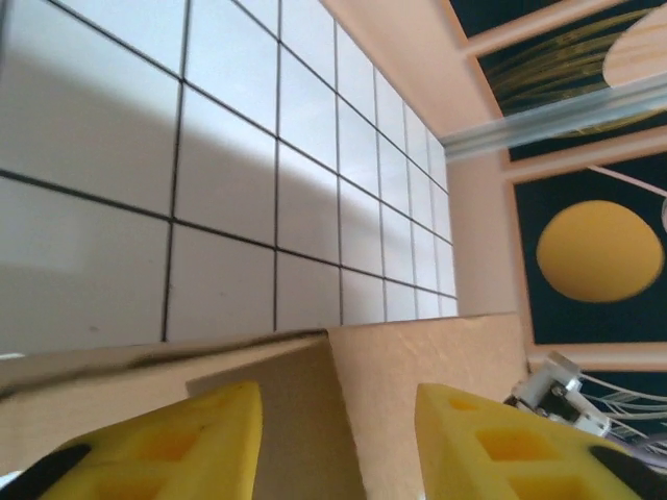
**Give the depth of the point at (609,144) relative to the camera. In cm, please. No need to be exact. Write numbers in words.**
Seventy-two centimetres.

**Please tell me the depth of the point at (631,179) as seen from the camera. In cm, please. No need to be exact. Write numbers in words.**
Sixty-nine centimetres.

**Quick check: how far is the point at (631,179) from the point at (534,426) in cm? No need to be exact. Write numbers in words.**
Eighty centimetres.

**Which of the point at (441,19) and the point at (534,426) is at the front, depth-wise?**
The point at (534,426).

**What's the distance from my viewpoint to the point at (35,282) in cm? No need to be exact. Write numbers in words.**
Nineteen centimetres.

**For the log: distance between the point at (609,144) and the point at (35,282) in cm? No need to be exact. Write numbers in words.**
Eighty-five centimetres.

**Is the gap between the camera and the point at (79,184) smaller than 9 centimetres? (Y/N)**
N.

